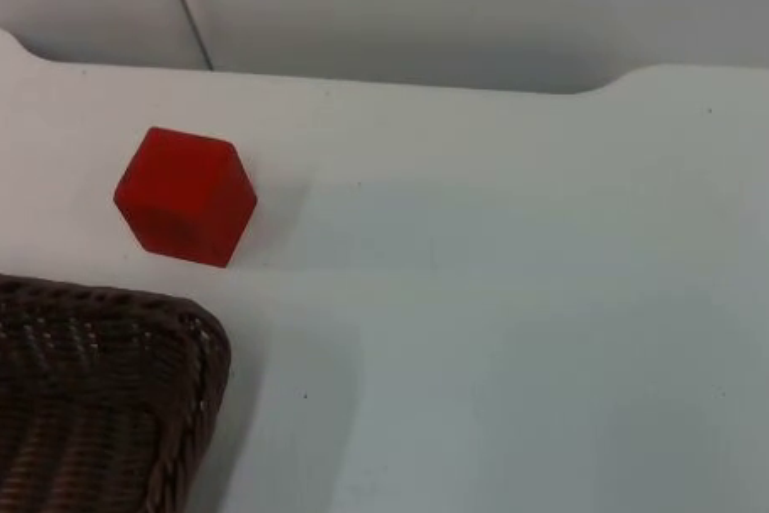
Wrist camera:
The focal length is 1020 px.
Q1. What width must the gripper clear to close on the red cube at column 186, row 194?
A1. 71mm.

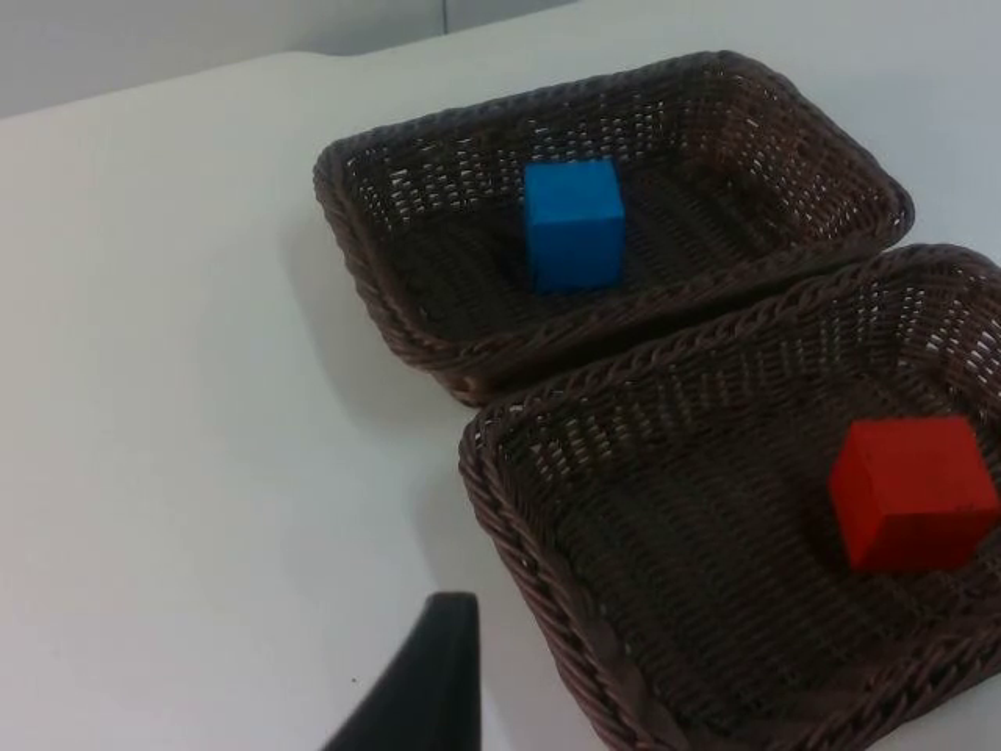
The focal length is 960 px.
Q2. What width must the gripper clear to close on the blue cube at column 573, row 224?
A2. 53mm.

